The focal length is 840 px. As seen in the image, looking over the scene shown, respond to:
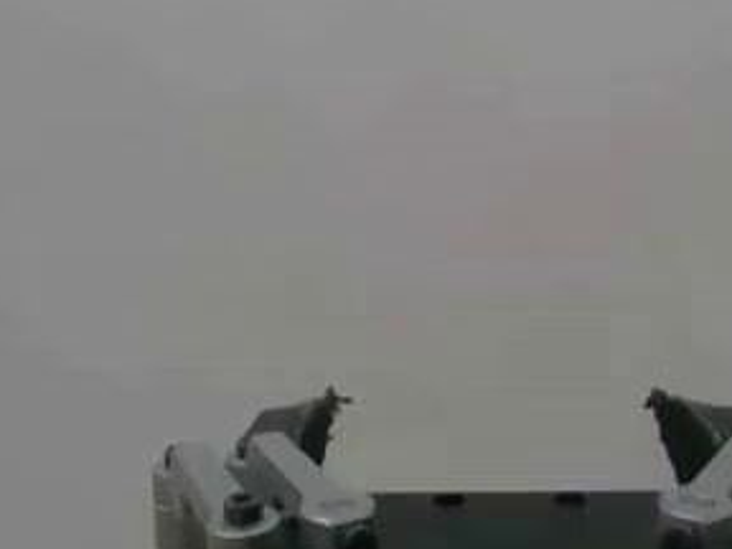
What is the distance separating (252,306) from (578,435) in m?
0.31

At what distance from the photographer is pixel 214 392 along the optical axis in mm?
733

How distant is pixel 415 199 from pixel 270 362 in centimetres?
19.1

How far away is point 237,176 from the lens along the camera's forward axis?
75.7 cm

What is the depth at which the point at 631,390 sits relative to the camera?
73.6 cm

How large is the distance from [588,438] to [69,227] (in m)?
0.49

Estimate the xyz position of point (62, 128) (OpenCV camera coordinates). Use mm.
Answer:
(-265, -130, 758)

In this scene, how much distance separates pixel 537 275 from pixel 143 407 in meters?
0.36

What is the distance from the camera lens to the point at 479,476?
28.53 inches

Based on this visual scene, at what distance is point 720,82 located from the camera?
0.78 metres

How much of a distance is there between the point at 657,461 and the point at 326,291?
1.074 feet

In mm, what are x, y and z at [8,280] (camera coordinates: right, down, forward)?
(-300, 4, 742)

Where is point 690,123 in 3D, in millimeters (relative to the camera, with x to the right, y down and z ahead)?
(314, -146, 774)

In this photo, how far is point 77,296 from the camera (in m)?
0.74

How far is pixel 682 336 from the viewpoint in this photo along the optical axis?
74.4 centimetres

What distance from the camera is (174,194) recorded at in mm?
753

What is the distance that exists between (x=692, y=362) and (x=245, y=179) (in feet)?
1.43

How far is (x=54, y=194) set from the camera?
75.1 centimetres
